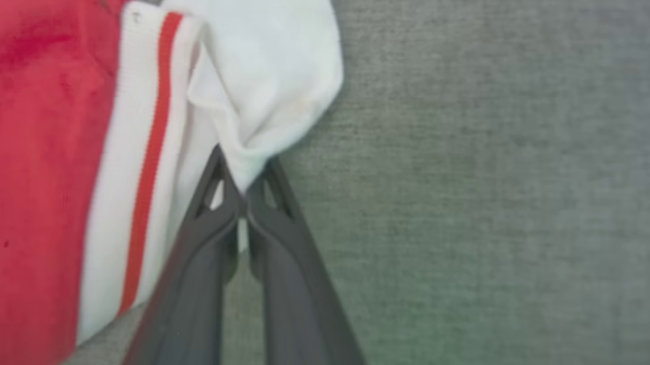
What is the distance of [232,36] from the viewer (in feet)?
0.325

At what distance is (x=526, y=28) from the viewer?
0.110 metres

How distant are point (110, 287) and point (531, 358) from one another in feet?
0.335

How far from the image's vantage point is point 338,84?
10.4cm

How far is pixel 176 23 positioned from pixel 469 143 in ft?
0.251

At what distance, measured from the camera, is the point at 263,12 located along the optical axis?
0.098 meters

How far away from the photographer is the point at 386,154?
0.111 meters

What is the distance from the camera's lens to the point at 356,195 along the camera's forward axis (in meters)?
0.111

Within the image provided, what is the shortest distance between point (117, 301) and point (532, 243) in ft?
0.336

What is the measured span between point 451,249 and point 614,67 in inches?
2.25

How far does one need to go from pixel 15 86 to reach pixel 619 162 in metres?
0.151

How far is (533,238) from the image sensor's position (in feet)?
0.368

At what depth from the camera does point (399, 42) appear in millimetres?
110

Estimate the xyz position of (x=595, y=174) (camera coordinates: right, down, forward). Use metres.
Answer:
(0.061, -0.002, 0.112)

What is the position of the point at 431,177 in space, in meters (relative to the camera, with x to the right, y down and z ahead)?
(0.025, -0.002, 0.111)

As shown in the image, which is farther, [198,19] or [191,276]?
[198,19]

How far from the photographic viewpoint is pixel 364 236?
11.2cm

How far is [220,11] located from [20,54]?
57mm

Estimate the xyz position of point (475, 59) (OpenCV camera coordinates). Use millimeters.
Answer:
(36, -30, 110)

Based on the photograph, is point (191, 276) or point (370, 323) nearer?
point (191, 276)

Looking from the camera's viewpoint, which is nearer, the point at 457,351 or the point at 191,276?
the point at 191,276
